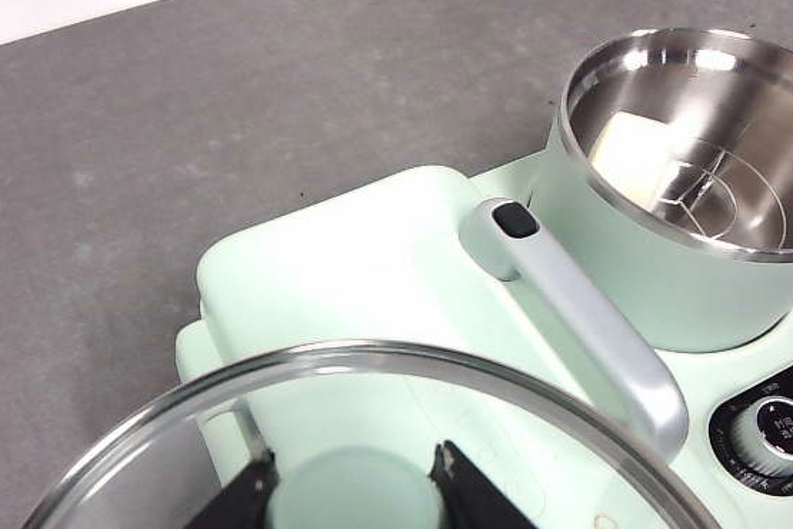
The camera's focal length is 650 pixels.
[request] wondering how long the curved chrome handle at column 607, row 355 is
[centimetres] Answer in JSON.
[reply] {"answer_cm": 13.8}
[request] What is the distance between the camera and the curved chrome handle at column 607, row 355 (centimetres)? Answer in JSON.
[reply] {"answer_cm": 26.3}
